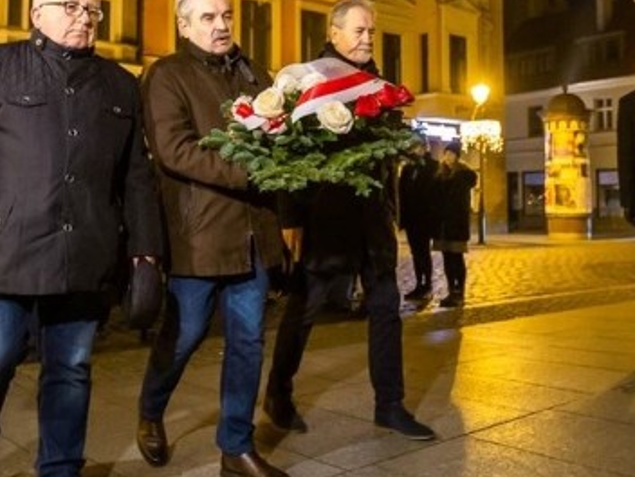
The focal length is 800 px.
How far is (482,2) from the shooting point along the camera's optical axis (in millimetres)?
31523

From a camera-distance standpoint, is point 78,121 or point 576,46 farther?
point 576,46

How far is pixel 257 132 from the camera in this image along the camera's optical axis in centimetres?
291

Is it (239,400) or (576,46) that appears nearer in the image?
(239,400)

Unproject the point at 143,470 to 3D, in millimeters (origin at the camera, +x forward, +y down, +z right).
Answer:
(3409, 976, -734)

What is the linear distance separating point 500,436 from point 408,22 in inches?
1085

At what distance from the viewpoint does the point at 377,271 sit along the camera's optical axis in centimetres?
383

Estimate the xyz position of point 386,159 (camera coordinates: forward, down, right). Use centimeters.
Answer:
(329, -32, 29)

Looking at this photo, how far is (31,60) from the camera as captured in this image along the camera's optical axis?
9.31 ft

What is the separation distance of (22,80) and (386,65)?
2740 centimetres

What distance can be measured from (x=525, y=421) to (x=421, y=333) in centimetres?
307

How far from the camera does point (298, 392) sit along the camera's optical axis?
4.87 m

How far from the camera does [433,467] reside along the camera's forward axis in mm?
3375

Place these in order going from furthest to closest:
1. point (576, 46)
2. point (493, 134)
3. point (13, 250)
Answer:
point (576, 46)
point (493, 134)
point (13, 250)

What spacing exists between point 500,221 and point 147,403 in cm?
3038

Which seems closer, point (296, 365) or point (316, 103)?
point (316, 103)

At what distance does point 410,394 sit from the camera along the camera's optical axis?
187 inches

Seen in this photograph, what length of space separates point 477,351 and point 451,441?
95.5 inches

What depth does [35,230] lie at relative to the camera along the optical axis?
274 centimetres

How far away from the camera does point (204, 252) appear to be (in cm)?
313

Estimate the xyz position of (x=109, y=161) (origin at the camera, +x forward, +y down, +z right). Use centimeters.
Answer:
(292, -28, -76)

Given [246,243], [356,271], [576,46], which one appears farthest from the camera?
[576,46]

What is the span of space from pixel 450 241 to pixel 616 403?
5.67 meters
